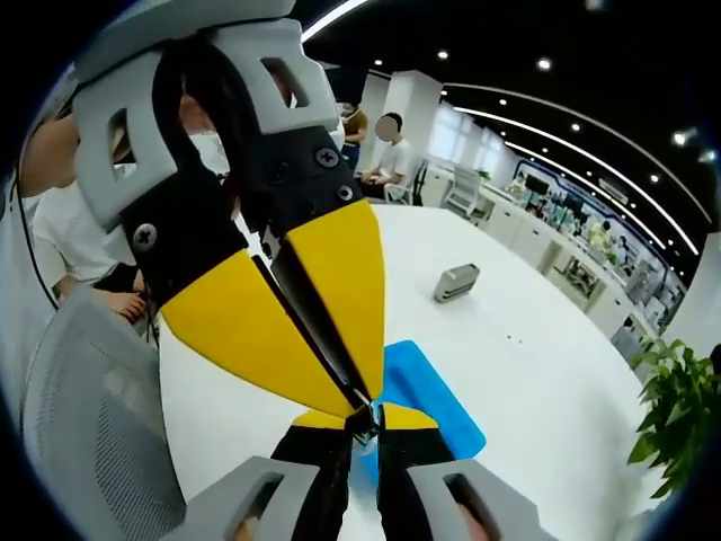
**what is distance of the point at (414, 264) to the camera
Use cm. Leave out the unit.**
58.0

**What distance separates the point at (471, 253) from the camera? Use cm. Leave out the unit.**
73.7

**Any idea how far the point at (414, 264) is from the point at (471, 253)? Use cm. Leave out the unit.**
29.0

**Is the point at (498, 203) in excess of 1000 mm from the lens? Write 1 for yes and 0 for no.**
1

